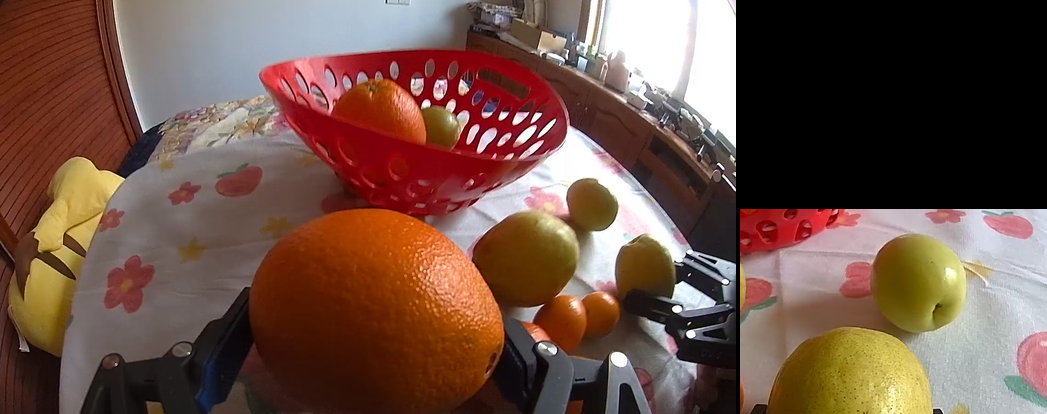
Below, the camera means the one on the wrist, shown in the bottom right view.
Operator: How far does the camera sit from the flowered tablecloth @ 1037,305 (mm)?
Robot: approx. 177 mm
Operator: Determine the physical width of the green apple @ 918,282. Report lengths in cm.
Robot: approx. 5 cm
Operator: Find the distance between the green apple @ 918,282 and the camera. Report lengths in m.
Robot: approx. 0.14 m
